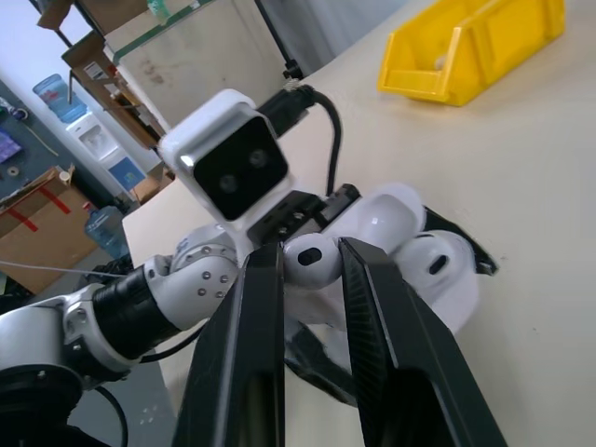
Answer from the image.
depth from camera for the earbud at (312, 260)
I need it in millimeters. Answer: 102
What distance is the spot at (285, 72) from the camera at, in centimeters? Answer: 97.2
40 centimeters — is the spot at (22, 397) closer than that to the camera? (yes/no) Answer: Yes
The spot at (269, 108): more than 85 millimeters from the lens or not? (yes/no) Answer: Yes
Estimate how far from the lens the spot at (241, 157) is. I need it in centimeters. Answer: 16.1
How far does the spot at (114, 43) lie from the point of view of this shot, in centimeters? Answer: 84.9
